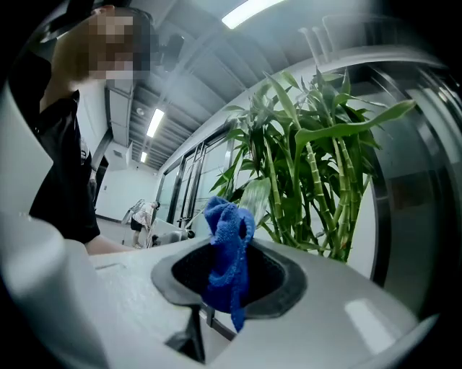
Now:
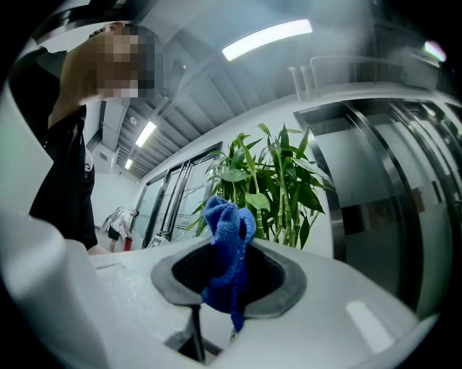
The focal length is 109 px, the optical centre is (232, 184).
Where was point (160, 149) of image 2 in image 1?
[172, 137]
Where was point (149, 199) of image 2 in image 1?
[168, 188]
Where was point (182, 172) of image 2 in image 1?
[197, 156]
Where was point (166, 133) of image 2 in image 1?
[175, 119]
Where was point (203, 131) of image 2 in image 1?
[214, 110]
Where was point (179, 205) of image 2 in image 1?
[197, 189]
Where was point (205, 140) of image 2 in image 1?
[217, 119]
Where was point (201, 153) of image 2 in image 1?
[214, 133]
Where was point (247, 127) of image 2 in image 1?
hidden
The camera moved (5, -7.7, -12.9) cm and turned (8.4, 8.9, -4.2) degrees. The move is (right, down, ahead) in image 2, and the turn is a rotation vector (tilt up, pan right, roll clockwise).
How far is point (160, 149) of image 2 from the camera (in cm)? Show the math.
Match in image 1: (172, 137)
Lens distortion: too large to triangulate
Depth by eye ≈ 300.4 cm
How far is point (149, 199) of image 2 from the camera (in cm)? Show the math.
Match in image 1: (168, 188)
Lens distortion: too large to triangulate
Depth by eye ≈ 272.6 cm
